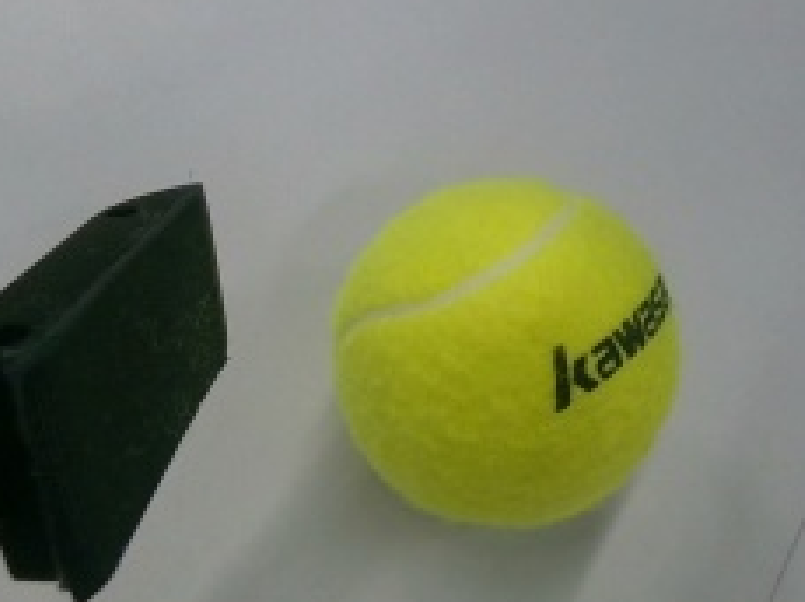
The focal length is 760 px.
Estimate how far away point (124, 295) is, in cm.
7.6
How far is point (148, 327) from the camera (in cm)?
8.0
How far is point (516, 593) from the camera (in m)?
0.160
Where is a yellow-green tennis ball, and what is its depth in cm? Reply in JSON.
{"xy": [505, 351], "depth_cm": 11.7}
